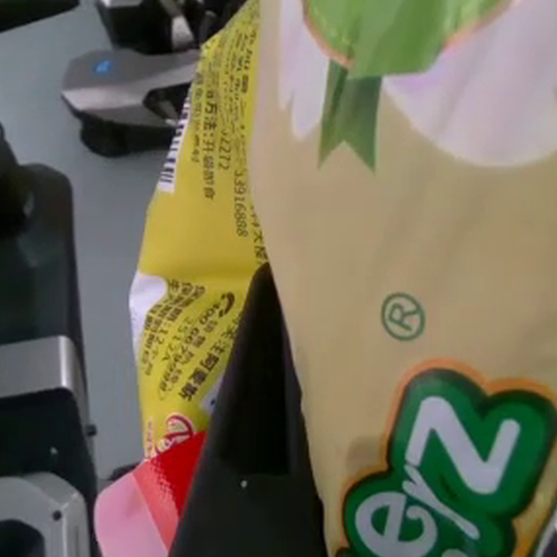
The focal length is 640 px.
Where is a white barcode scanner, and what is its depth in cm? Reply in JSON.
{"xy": [124, 86], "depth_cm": 152.1}
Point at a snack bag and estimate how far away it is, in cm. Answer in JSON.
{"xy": [202, 253], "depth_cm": 11.0}
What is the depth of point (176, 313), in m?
0.114
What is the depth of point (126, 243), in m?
1.491
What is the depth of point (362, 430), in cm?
6.5
